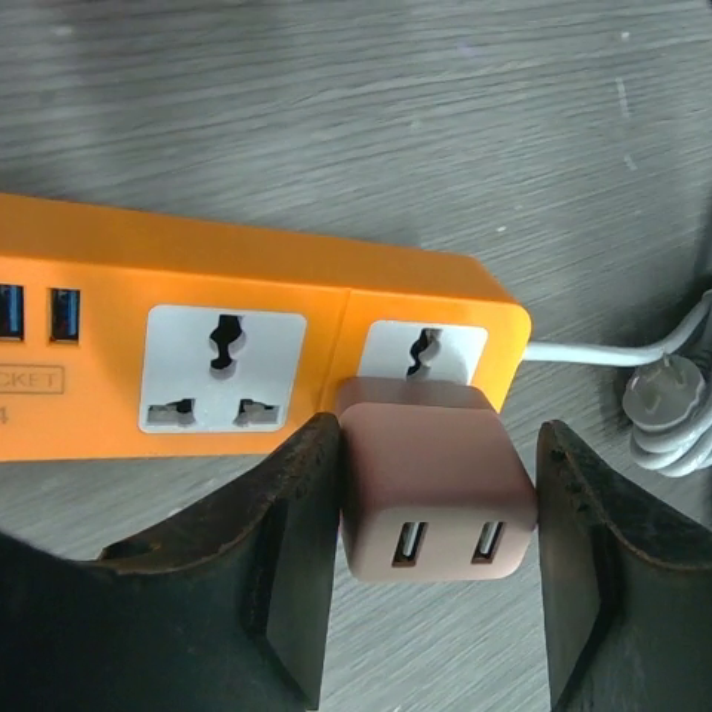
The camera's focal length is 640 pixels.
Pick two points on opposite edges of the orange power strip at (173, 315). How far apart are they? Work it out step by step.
True span ≈ 5.7 cm
Endpoints: (173, 217), (173, 454)
Span in the image = 454 − 217 = 237 px
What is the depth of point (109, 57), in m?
0.16
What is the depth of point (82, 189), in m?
0.16
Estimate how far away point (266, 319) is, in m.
0.14
